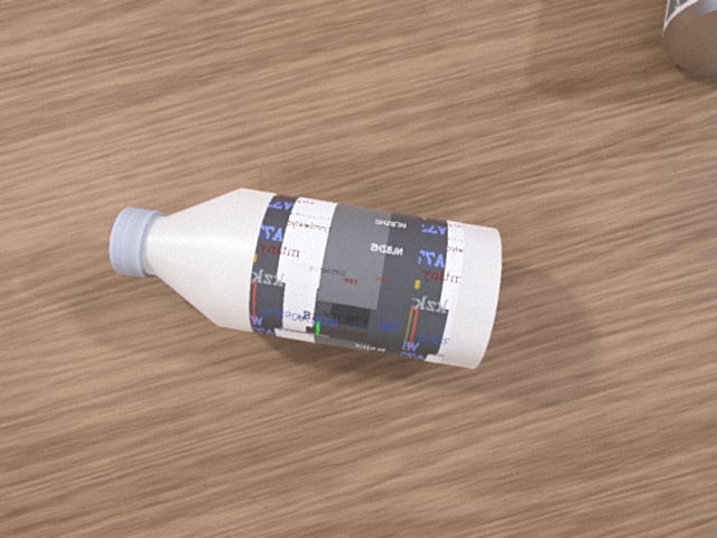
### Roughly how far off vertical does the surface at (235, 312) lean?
36 deg.

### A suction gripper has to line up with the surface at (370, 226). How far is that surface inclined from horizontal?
35 deg.

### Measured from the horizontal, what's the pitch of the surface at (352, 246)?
15 deg.

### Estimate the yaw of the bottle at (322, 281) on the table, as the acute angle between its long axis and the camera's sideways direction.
9 deg.

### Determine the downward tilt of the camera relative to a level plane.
81 deg.

